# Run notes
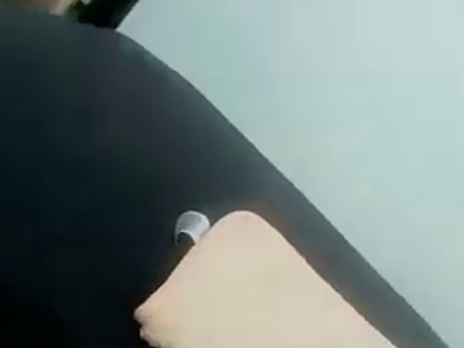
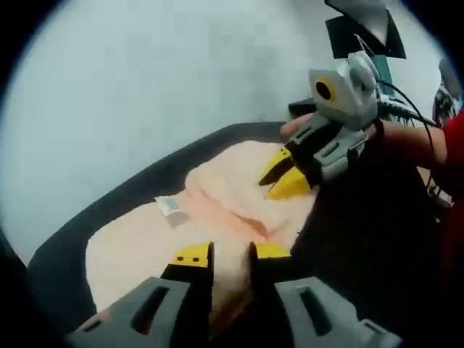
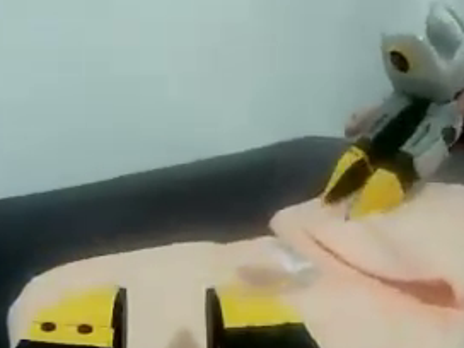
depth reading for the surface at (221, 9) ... 55.4cm
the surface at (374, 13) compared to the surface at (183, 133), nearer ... The surface at (183, 133)
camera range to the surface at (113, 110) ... 48.1cm
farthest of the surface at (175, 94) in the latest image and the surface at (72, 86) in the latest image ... The surface at (175, 94) in the latest image
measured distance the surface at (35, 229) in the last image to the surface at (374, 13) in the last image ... 86.7cm
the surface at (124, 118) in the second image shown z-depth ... 35.1cm
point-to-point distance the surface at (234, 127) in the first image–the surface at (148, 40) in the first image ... 24.3cm
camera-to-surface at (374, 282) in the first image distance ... 48.2cm
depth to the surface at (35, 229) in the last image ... 30.8cm
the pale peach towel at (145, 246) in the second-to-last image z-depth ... 11.9cm
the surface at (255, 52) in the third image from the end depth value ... 54.6cm
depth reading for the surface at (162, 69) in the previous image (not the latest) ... 38.9cm
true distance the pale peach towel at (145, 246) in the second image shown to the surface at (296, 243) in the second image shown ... 14.7cm
